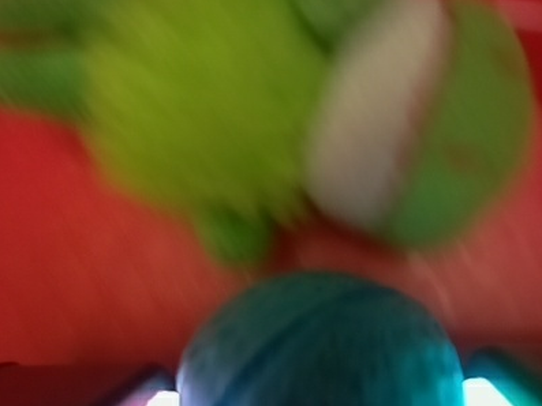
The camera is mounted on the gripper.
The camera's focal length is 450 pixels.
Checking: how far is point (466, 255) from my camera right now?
8.5 centimeters

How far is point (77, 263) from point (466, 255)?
8.0 centimeters

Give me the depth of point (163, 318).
9.3 centimeters

